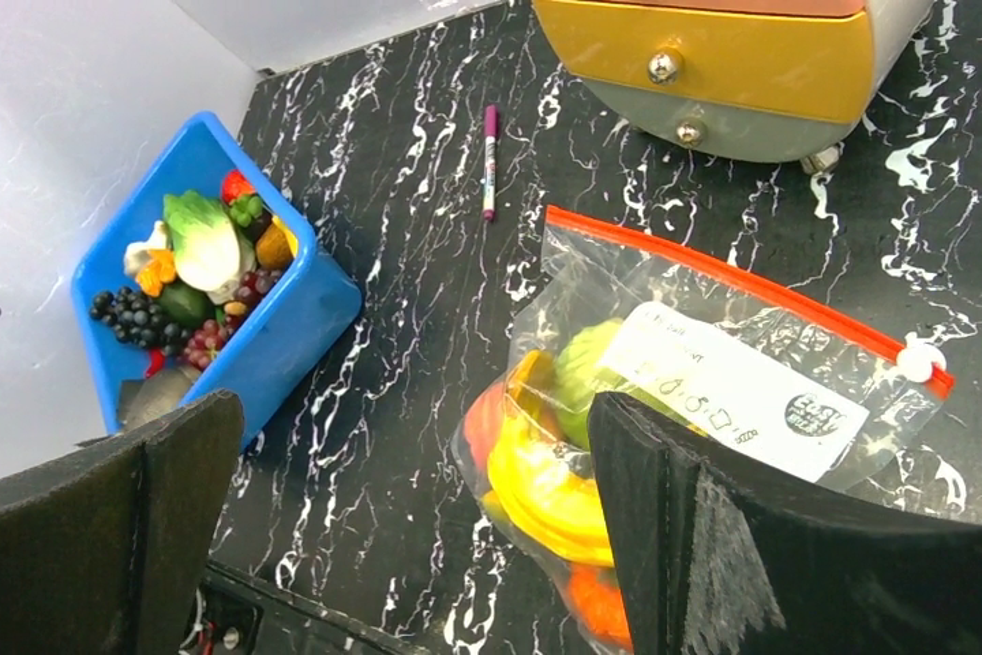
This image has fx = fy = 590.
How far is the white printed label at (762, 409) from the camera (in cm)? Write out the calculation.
True size ≈ 13.2 cm
Edge pixels: (619, 331), (842, 452)
Size in the image = √((842 − 619)² + (452 − 331)²) = 254 px
Depth = focal length × true size / size in the image = 590 × 13.2 / 254 = 30.7 cm
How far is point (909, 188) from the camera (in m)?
0.403
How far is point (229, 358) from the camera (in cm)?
54.6
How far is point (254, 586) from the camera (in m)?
0.601
